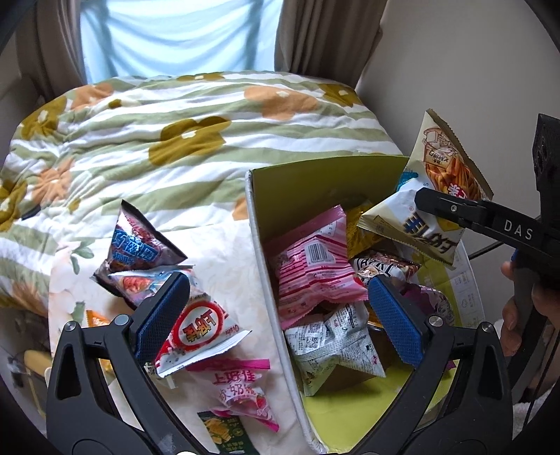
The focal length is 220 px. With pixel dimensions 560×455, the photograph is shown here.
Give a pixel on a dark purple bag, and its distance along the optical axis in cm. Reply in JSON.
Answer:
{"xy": [140, 252], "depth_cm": 20.9}

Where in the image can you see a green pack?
(224, 434)

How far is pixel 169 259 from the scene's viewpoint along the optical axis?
23.0 cm

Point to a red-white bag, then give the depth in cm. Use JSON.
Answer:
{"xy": [200, 329], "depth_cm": 17.0}

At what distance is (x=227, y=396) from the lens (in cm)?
16.0

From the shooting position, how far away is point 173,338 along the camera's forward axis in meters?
0.144

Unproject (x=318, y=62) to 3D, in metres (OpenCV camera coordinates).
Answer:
(0.233, -0.915, 1.061)

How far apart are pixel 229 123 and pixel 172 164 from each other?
25.0 centimetres

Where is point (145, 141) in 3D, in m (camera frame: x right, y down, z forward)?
(-0.481, -0.257, 0.632)

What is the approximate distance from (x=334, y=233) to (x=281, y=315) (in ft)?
0.376

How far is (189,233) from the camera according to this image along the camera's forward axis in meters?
0.318

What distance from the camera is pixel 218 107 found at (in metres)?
0.713

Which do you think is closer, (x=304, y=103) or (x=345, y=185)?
(x=345, y=185)

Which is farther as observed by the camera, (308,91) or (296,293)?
(308,91)

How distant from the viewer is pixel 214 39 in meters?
0.923

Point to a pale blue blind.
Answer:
[175,35]

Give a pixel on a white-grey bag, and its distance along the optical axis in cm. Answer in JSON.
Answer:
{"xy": [333, 347], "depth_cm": 17.5}

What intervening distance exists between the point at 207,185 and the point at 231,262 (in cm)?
32.7

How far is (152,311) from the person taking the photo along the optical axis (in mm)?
73

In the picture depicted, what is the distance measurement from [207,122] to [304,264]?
65.9cm

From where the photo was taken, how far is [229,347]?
184 millimetres

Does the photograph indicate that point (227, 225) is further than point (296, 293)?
Yes

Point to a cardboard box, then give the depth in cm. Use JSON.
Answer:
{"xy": [263, 268], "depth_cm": 17.5}
